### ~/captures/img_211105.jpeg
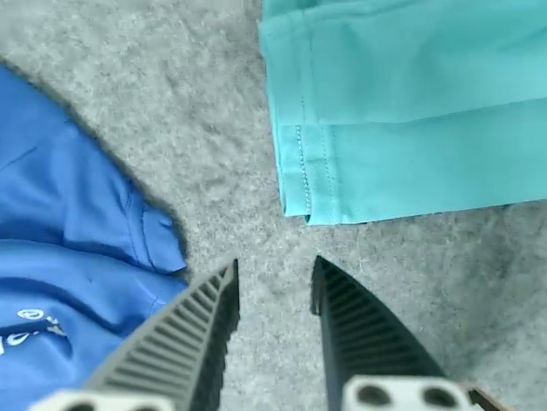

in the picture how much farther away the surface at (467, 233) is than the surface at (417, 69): 3.0 centimeters
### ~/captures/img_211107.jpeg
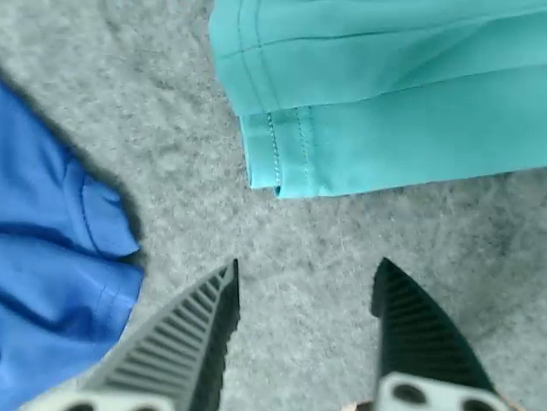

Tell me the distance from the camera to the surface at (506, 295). 21.1 centimeters
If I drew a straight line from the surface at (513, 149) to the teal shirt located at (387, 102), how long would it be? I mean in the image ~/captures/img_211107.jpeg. 6.0 centimeters
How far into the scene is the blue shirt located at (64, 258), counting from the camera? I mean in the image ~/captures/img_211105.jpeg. 20.2 centimeters
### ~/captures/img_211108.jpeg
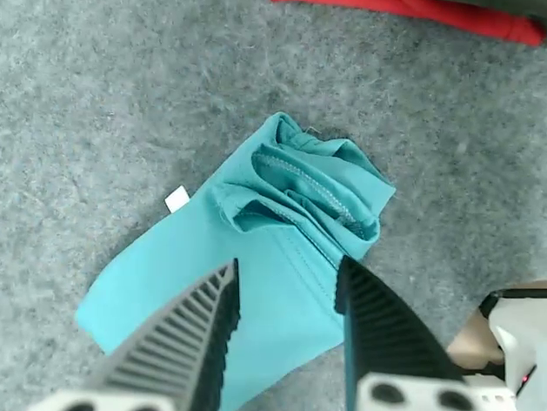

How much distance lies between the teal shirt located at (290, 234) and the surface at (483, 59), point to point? 15.5 centimeters
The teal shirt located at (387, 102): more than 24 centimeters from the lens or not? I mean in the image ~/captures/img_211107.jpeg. No
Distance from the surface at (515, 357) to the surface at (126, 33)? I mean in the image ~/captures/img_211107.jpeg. 26.3 centimeters
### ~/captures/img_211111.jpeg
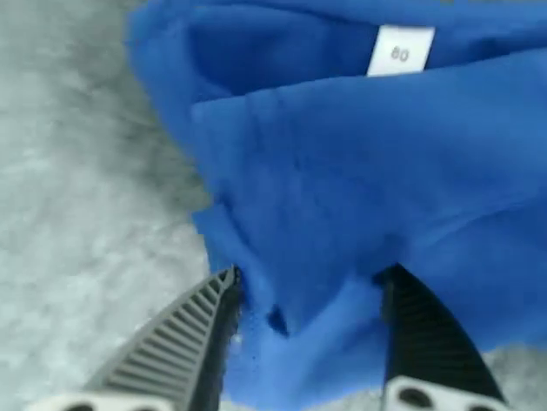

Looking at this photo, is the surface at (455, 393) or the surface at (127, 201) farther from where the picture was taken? The surface at (127, 201)
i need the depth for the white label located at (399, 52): 10.8 centimeters
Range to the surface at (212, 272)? 13.5 centimeters
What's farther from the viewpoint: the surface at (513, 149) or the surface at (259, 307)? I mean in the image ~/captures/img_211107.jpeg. The surface at (259, 307)
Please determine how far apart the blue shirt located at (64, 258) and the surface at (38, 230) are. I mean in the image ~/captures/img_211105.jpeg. 2.2 centimeters
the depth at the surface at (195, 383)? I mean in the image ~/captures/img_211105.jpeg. 7.9 centimeters
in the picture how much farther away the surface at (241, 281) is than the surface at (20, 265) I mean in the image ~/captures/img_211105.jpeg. 4.0 centimeters
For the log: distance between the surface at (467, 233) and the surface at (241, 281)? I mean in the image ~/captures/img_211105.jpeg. 13.3 centimeters
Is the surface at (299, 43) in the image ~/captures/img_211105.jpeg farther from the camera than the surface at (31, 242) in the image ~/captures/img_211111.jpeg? Yes
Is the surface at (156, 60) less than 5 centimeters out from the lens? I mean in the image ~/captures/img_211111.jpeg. No
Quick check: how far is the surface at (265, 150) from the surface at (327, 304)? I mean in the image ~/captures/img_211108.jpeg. 9.2 centimeters
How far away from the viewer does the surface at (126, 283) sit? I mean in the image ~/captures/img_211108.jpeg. 22.9 centimeters
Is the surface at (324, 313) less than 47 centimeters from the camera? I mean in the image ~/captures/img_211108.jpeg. Yes
